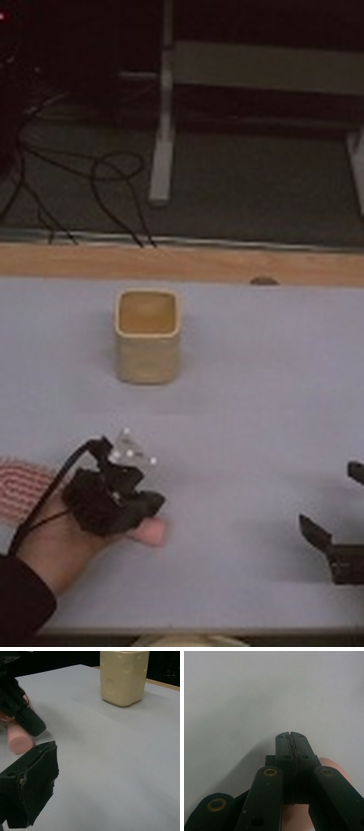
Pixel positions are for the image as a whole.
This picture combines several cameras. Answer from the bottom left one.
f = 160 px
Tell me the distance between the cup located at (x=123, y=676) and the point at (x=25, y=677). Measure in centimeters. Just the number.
38
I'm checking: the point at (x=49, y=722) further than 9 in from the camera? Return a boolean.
True
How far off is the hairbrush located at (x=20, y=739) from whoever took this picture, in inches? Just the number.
9
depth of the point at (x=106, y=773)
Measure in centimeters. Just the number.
21
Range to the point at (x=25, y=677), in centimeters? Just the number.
56
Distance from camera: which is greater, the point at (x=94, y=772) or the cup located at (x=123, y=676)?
cup located at (x=123, y=676)
